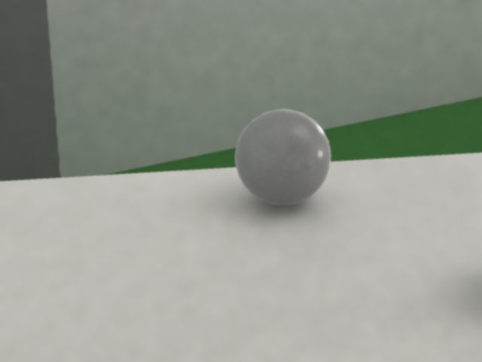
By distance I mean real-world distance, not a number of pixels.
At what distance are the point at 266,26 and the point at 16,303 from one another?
4.048m

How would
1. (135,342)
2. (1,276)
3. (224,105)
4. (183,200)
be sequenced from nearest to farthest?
1. (135,342)
2. (1,276)
3. (183,200)
4. (224,105)

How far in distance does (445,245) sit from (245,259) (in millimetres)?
84

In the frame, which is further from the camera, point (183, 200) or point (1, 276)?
point (183, 200)

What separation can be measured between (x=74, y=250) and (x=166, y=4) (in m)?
3.729

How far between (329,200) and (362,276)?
7.1cm

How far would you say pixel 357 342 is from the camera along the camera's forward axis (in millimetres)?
320

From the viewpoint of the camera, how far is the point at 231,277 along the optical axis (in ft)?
1.186

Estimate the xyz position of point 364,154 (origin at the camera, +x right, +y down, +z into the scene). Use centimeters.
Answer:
(58.2, -12.2, 438.6)

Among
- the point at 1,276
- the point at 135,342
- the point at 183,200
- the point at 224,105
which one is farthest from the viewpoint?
the point at 224,105

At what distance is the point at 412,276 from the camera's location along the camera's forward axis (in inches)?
14.27

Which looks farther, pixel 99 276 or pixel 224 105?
pixel 224 105

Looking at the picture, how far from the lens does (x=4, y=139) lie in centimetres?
327.7

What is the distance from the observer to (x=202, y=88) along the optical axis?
167.62 inches

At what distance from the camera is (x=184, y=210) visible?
41.7 cm

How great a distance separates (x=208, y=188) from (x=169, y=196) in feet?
0.066

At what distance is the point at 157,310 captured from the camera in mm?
339

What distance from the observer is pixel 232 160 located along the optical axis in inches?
170.05

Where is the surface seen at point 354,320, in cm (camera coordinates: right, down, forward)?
(4.0, 5.0, 33.3)

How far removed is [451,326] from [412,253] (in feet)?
0.181

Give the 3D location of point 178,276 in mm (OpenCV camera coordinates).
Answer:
(-24, 37, 362)

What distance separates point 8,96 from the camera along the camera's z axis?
3.218 metres

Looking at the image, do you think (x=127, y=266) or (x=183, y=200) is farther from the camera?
(x=183, y=200)
